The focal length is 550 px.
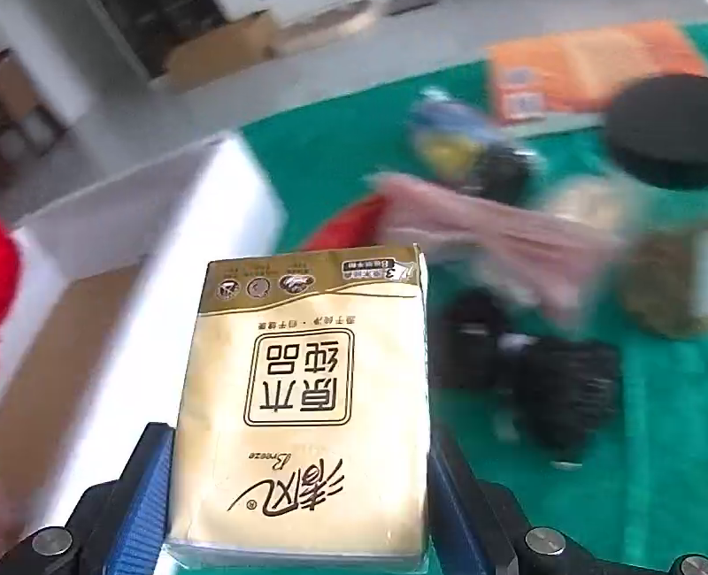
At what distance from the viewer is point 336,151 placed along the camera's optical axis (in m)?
0.547

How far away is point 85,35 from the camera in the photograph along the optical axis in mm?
3842

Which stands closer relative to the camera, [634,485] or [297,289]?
[297,289]

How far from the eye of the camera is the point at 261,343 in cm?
11.5

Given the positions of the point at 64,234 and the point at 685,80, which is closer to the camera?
the point at 685,80

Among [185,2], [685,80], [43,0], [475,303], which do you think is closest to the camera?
[685,80]

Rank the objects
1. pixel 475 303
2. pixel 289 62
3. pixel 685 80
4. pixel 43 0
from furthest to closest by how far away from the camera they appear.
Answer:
1. pixel 43 0
2. pixel 289 62
3. pixel 475 303
4. pixel 685 80

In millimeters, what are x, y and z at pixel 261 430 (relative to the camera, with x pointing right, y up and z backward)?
(-18, -28, -104)

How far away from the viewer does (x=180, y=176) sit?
1.543ft

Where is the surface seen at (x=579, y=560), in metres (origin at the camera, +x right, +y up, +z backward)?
(0.035, -0.040, -0.069)

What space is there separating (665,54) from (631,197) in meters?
0.290

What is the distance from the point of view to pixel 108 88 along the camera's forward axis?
13.309ft

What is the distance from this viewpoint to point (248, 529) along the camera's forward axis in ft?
0.308

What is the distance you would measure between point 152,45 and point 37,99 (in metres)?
1.258

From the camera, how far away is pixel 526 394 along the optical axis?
24.2cm

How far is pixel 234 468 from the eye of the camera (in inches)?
3.95

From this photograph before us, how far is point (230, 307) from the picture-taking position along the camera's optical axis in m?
0.121

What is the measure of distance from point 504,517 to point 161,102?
3.510m

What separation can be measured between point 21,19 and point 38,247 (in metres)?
4.158

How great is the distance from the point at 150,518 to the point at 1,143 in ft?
15.364

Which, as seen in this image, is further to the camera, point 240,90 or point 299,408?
point 240,90

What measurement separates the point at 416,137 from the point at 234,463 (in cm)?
36.3

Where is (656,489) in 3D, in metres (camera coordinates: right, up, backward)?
(0.143, -0.092, -0.214)
